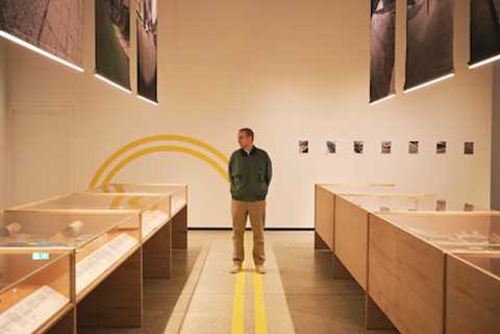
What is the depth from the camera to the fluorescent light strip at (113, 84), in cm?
428.5
